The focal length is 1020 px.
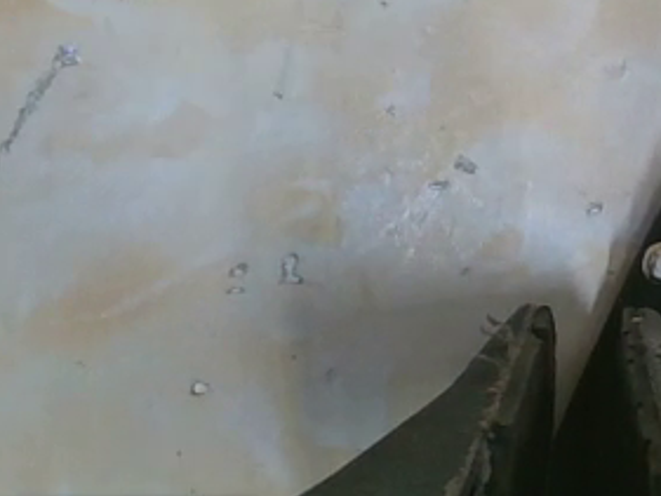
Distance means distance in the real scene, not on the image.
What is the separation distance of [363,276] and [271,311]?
0.52 inches

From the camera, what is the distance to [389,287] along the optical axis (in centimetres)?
14.5

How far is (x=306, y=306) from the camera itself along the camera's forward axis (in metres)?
0.142

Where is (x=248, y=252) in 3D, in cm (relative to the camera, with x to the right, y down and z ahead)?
(-1.0, 0.1, 13.9)

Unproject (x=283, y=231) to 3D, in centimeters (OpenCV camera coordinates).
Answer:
(-0.6, -0.2, 14.0)

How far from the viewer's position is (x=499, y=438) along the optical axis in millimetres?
95

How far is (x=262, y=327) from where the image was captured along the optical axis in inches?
5.56

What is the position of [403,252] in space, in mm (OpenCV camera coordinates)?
(11, 1, 144)

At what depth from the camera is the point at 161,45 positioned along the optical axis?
13.4 centimetres

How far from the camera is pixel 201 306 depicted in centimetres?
13.9

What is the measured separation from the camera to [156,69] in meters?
0.134

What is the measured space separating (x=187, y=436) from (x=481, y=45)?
6.6 cm

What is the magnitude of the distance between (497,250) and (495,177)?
0.011 metres

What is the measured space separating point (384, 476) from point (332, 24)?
0.230 ft

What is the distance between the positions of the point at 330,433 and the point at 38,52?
0.061m

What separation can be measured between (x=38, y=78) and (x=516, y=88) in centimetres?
6.2

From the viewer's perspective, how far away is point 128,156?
134 millimetres

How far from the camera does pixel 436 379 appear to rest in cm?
14.8
